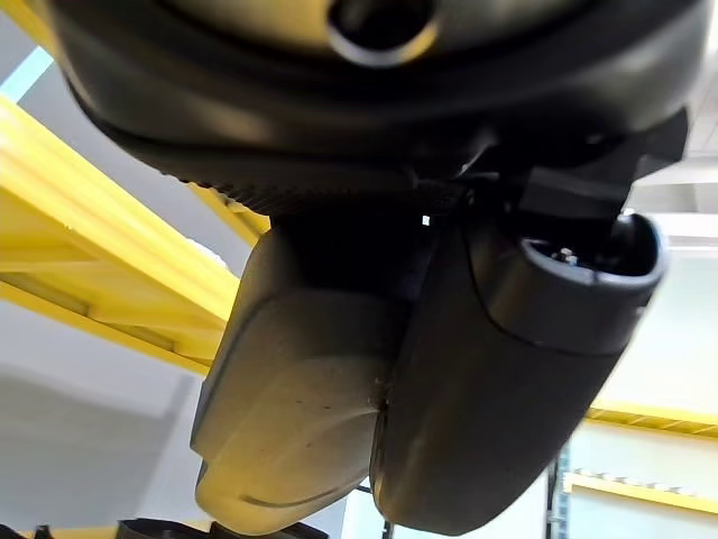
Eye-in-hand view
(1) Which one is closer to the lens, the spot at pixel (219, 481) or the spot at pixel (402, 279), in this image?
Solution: spot at pixel (402, 279)
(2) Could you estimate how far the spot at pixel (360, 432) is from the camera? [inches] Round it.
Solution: 4
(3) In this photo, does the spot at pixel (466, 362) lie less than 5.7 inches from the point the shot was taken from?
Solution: yes
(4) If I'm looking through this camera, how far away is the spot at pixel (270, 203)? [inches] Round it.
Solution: 3
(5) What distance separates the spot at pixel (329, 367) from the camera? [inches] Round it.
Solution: 3
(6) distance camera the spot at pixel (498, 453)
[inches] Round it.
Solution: 3
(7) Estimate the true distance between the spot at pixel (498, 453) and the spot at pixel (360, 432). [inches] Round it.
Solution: 2
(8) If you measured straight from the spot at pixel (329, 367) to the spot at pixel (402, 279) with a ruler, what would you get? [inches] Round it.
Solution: 1
